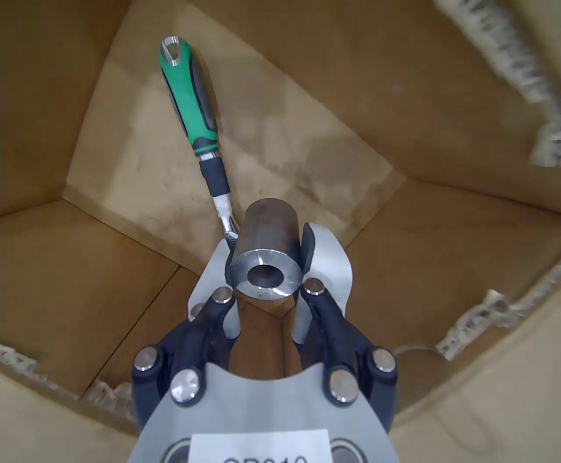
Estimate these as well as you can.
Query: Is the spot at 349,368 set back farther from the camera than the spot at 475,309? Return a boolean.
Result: False
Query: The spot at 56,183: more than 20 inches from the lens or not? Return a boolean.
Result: False
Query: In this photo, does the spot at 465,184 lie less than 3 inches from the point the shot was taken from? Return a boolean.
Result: False
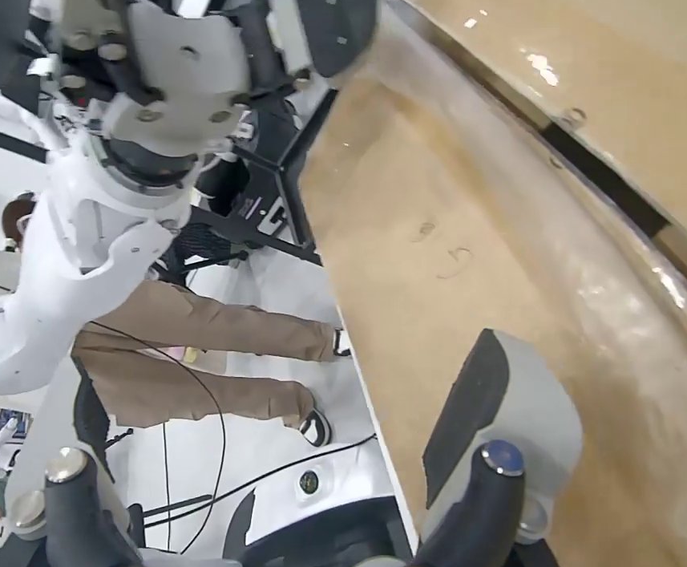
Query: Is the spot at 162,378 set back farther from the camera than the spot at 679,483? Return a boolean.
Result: True
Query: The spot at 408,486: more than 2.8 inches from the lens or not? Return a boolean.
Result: True
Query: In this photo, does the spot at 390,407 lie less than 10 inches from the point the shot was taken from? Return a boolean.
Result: True
